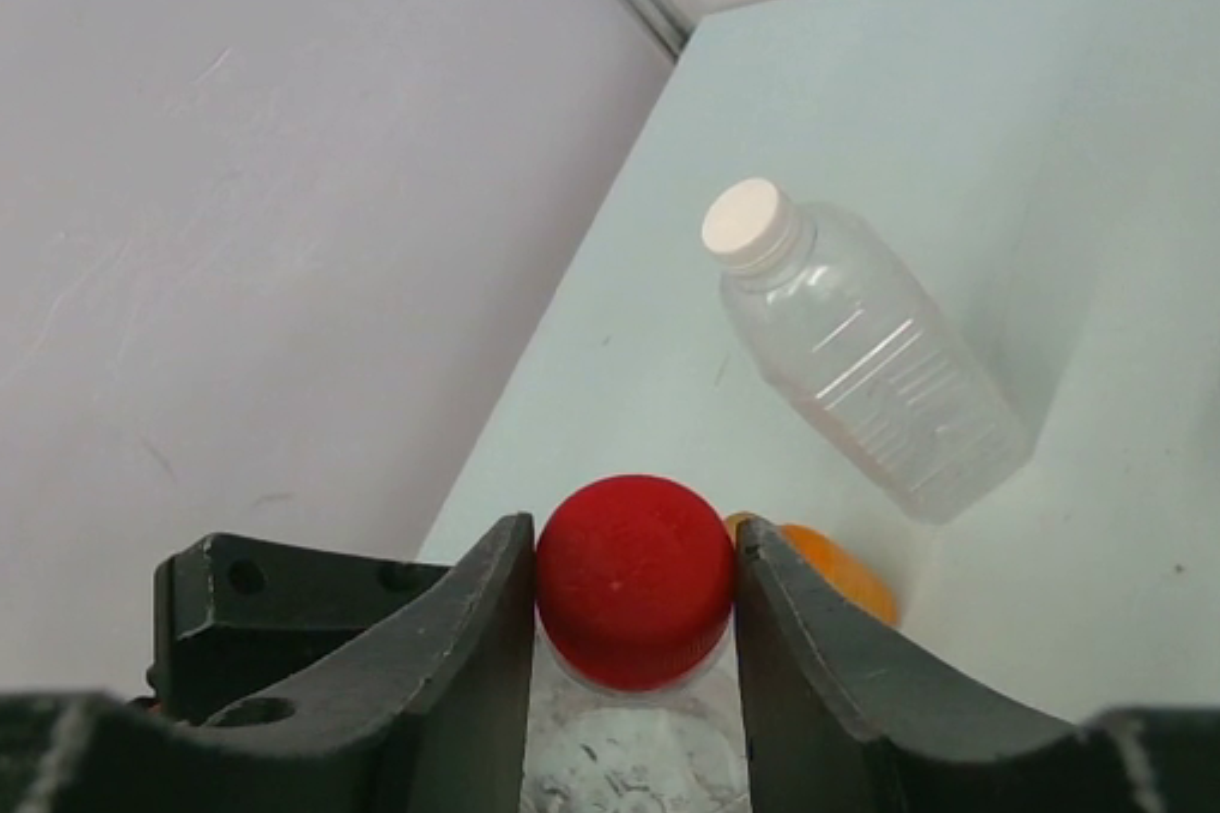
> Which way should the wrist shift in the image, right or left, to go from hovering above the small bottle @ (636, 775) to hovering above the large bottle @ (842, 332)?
right
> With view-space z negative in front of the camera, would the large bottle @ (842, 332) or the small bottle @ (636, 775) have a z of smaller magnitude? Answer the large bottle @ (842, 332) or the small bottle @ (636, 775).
the small bottle
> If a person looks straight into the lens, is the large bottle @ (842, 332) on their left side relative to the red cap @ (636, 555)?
yes
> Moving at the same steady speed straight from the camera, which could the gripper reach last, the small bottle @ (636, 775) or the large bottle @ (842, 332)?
the large bottle
